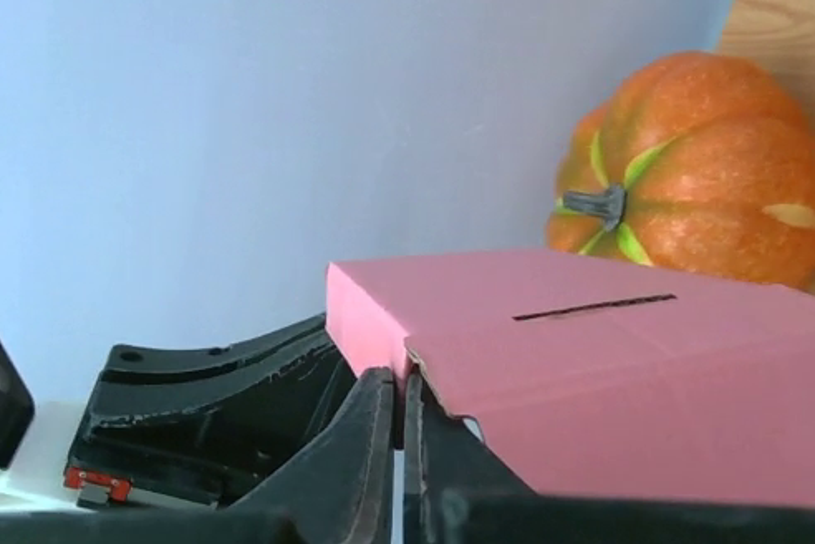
Pushing the orange pumpkin to the paper box located at (655, 383) moves it, in depth from the camera, closer
With respect to the orange pumpkin, the fingertips show up on the left side of the frame.
Best lateral move for the gripper to clear the paper box located at (655, 383): left.
